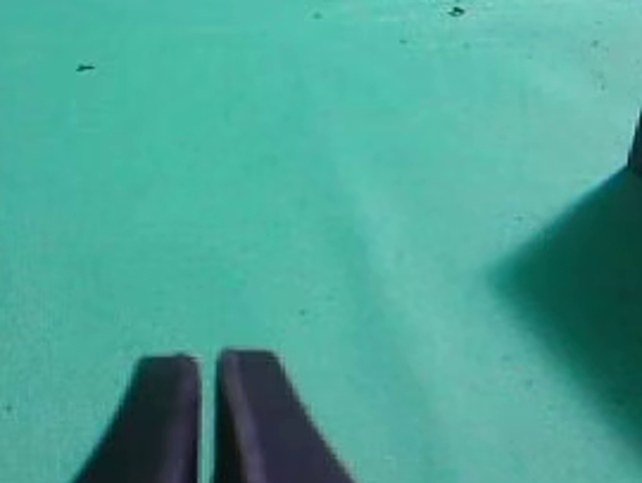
1. The spot at pixel (407, 136) farther than the spot at pixel (510, 384) by? Answer in millimetres. No need to be exact. Say it as you would aloud.
sixty-six millimetres
2. Of the two, the spot at pixel (74, 46) and the spot at pixel (82, 410), which is closest to the camera?
the spot at pixel (82, 410)
3. how far is it the spot at pixel (74, 46) to the spot at pixel (626, 186)
Answer in millimetres. No need to be exact. Say it as you would aloud.
one hundred eighty-one millimetres
